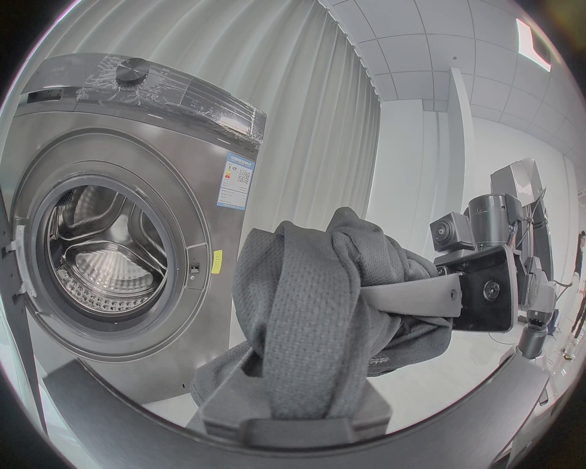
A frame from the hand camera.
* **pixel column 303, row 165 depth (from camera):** 1.04 meters
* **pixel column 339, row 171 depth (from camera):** 1.40 meters
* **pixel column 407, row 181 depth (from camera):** 1.92 meters
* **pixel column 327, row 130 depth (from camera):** 1.13 meters
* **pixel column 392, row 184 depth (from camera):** 2.05 meters
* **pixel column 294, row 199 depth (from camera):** 1.07 meters
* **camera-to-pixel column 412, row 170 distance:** 1.86 meters
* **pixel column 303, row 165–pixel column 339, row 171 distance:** 0.53 meters
